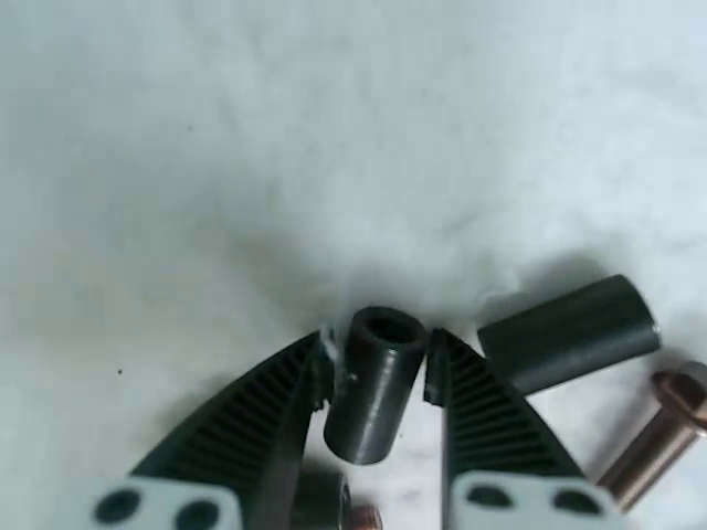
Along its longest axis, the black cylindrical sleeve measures 1.5 inches.
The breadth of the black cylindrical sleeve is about 0.7 inches.
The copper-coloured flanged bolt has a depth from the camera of 4.8 inches.
